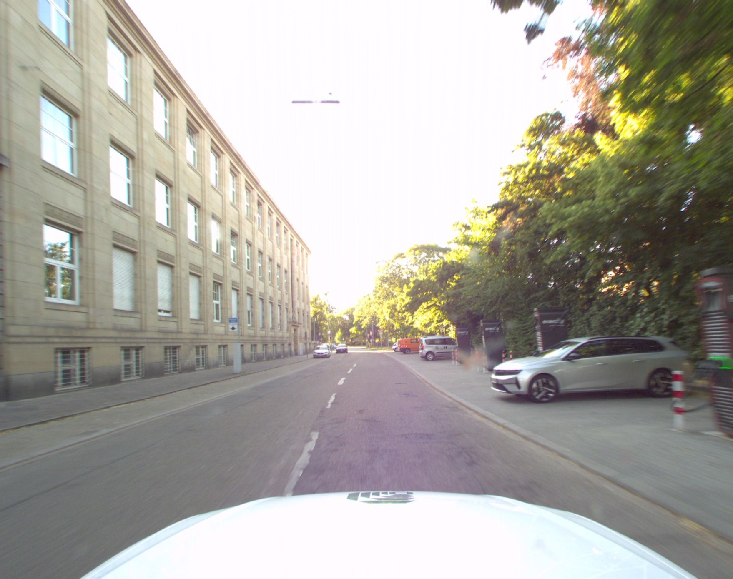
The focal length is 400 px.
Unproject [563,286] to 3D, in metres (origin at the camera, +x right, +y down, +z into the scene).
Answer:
(9.83, -0.10, 20.08)

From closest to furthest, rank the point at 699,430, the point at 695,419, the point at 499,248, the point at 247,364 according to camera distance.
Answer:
the point at 699,430 → the point at 695,419 → the point at 499,248 → the point at 247,364

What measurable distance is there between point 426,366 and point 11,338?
19264mm

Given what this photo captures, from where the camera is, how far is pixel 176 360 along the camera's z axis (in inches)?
820

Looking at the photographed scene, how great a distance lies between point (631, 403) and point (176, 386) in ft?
49.8

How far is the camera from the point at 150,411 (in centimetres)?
1033

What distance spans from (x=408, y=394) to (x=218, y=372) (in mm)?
15391

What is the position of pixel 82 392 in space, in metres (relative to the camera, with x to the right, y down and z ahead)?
(-9.79, 3.55, 13.85)

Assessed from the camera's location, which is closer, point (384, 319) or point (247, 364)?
point (247, 364)

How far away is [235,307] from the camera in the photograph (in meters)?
31.2

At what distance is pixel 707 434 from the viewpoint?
560cm

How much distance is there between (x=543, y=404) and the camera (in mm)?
8736

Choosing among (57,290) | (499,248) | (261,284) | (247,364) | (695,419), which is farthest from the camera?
(261,284)

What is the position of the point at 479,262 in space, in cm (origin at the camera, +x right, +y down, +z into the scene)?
(784, -171, 2817)

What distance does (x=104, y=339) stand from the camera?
15.6 m

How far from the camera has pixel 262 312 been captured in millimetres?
38001

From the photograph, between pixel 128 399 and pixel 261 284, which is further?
pixel 261 284

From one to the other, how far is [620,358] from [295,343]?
44.4 metres

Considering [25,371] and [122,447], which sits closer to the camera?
[122,447]

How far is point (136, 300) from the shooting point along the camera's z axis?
18.3 m

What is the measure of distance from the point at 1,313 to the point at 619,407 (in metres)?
16.1

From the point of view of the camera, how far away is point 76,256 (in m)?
15.2

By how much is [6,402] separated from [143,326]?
7.23 metres
